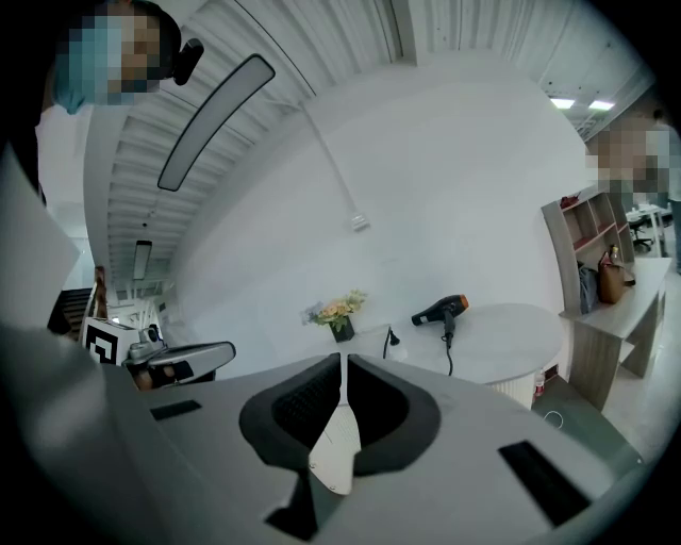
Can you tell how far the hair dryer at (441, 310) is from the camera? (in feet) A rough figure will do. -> The estimated depth of the hair dryer at (441, 310) from the camera is 2ft.
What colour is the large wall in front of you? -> White
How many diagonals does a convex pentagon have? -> A convex pentagon has five diagonals.
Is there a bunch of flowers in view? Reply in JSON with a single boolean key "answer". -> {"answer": true}
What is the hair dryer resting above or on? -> A white rounded table
